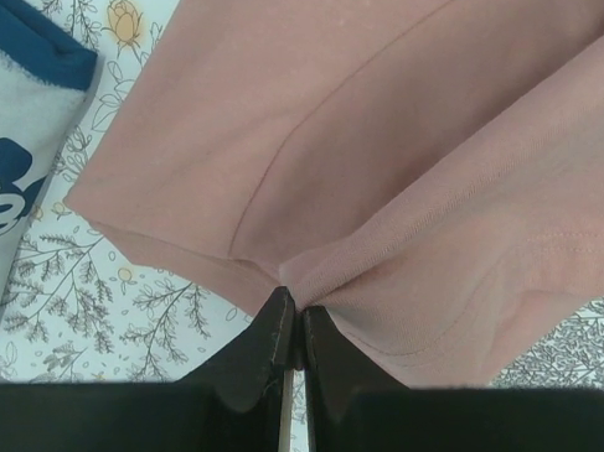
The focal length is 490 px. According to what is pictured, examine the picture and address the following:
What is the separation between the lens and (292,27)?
0.733 feet

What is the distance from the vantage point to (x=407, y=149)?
0.764 ft

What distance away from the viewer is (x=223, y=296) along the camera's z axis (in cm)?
28.4

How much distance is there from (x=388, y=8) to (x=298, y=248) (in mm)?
124

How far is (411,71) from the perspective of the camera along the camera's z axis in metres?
0.220

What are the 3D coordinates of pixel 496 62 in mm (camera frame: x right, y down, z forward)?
(84, -71, 211)

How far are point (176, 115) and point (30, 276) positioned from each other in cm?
15.6

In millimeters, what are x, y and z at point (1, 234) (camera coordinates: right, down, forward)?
(-171, 5, 275)

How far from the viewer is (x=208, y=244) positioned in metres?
0.272

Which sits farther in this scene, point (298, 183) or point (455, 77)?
point (298, 183)

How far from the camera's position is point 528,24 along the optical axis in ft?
0.665

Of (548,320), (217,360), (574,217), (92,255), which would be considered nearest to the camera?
(217,360)

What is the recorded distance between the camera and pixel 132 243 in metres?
0.283

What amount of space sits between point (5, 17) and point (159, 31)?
0.071 metres

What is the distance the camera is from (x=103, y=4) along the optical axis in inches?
9.33

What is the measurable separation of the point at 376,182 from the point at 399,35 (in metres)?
0.068

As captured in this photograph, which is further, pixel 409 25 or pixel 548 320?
pixel 548 320

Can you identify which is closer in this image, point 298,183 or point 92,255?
point 298,183

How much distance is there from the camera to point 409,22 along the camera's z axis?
0.697 feet

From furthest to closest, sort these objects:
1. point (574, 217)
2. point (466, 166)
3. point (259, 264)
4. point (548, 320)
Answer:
point (259, 264) > point (548, 320) > point (574, 217) > point (466, 166)

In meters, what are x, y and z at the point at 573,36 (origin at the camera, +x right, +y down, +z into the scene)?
(0.112, -0.078, 0.202)

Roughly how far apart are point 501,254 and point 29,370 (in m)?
0.330
